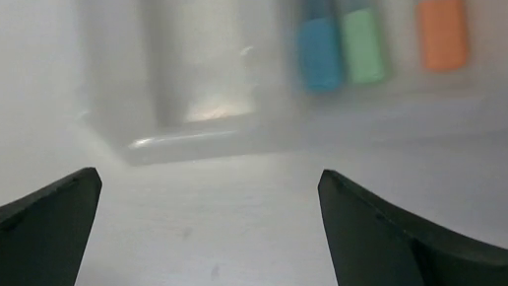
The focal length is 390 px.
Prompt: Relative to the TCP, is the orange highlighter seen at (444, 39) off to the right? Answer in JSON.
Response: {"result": true}

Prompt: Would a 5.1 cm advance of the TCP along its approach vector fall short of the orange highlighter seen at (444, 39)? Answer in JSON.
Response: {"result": true}

